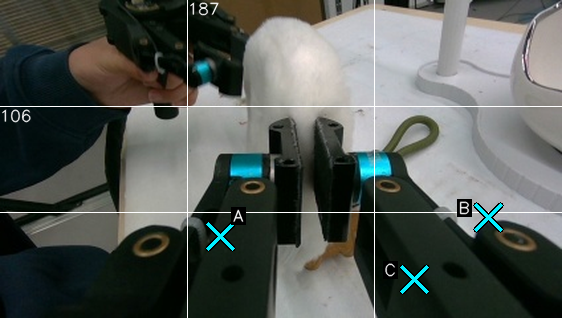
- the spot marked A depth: 5.7 cm
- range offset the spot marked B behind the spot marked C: 13.2 cm
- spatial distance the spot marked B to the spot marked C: 17.3 cm
